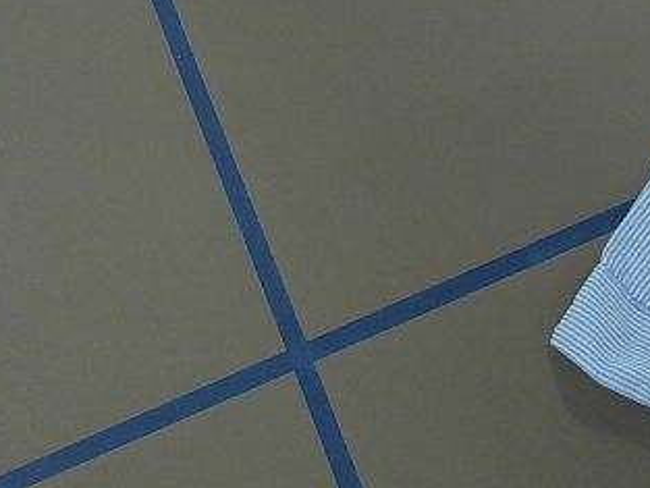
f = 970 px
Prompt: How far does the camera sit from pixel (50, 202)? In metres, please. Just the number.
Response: 0.493

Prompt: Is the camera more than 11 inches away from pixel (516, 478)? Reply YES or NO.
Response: YES.

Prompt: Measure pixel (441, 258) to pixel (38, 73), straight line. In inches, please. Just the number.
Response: 9.1

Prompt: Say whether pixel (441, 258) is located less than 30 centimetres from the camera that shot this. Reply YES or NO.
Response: NO.

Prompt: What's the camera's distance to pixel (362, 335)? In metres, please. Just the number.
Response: 0.455

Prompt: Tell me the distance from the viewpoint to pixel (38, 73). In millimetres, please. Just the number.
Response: 508

